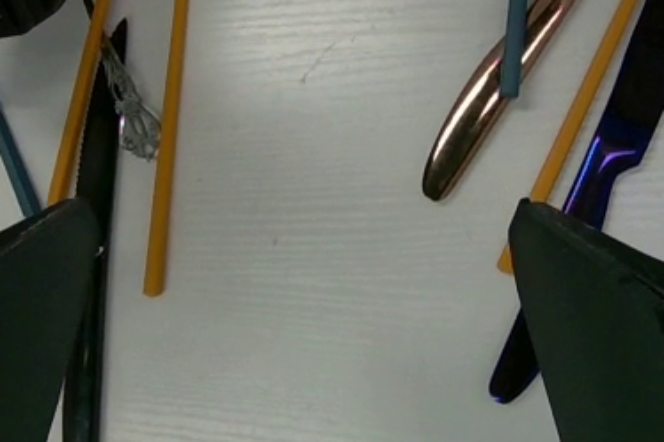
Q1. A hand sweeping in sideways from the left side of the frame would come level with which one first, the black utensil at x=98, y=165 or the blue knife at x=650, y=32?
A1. The black utensil.

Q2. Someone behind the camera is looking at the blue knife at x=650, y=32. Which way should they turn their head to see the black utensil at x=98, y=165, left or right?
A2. Left.

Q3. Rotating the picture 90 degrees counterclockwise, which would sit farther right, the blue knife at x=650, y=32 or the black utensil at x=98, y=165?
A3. The black utensil.

